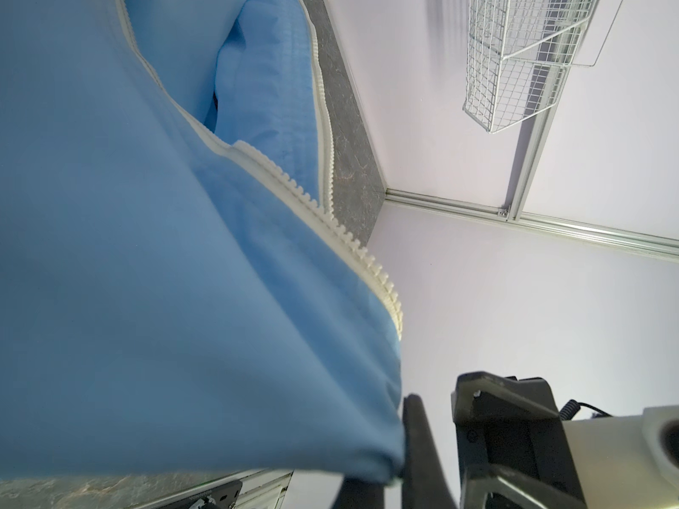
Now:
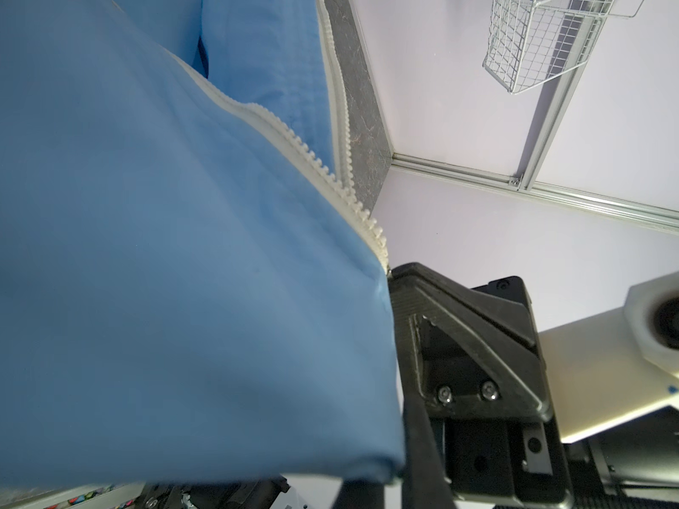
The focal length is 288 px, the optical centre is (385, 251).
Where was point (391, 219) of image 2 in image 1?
[386, 252]
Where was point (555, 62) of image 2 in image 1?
[528, 105]
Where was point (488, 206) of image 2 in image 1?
[479, 237]
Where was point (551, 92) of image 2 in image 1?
[529, 129]
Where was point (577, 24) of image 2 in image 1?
[545, 72]
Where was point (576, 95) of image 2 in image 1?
[551, 132]
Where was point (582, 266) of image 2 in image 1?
[574, 292]
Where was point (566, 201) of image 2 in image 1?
[553, 230]
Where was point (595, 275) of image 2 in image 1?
[588, 301]
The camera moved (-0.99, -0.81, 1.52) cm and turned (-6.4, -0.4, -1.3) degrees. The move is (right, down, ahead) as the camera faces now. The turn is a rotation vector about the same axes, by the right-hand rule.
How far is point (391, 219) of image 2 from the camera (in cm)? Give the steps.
Match in image 1: (386, 252)
Lens distortion: small
Without the rotation = (386, 252) rotated by (6.4, 0.4, 1.3) degrees = (388, 220)
Parallax in x = 388 − 391 = -3 px, too small to triangulate
Depth ≈ 86.4 cm
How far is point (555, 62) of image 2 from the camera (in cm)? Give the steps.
Match in image 1: (528, 105)
Lens distortion: small, but non-square pixels can throw off triangulation
Depth ≈ 49.7 cm
